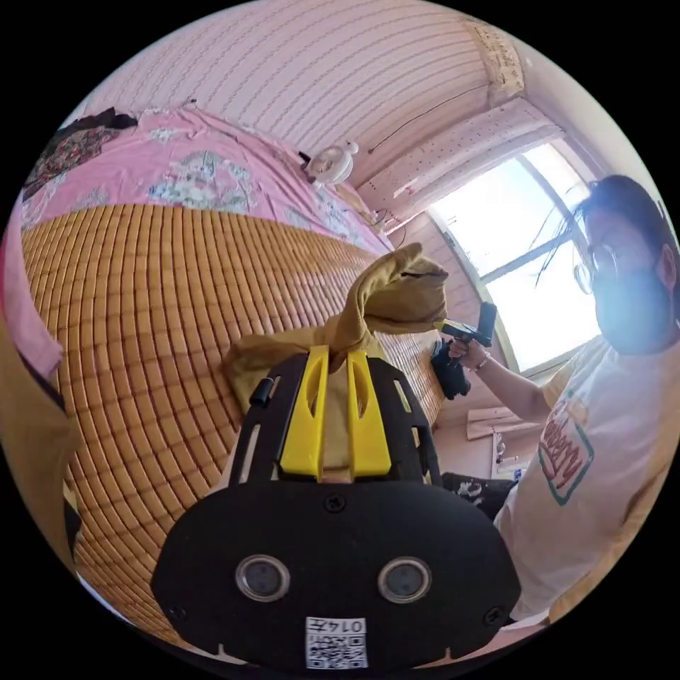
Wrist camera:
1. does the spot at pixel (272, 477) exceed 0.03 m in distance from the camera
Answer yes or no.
yes
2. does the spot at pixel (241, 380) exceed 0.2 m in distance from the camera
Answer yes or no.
yes
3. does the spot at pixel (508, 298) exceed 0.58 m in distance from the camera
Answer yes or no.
yes
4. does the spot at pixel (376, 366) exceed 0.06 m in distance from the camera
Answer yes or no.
yes
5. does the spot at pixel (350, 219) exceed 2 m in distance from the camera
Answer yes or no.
no
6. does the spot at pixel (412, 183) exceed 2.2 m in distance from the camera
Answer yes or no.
no
